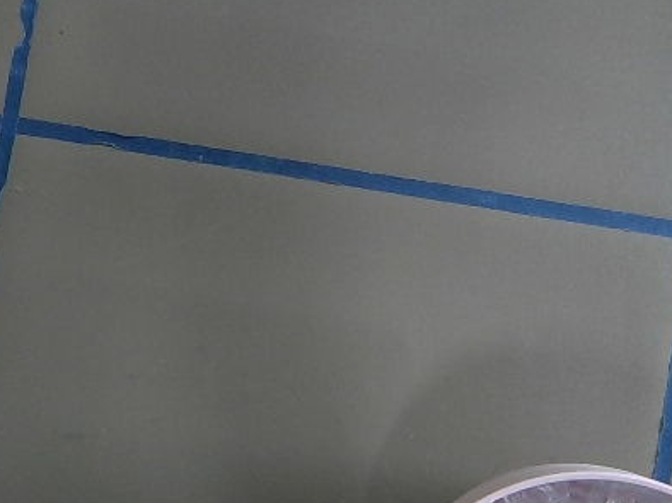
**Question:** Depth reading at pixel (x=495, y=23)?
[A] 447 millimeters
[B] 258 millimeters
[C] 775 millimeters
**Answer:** A

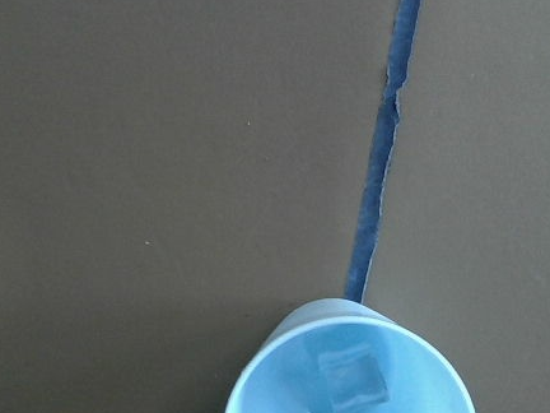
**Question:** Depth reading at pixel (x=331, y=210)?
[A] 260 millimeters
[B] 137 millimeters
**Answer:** A

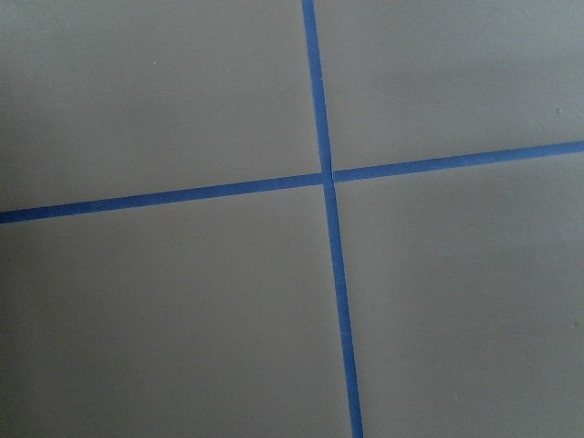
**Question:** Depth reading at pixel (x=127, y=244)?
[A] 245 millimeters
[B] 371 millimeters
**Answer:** B

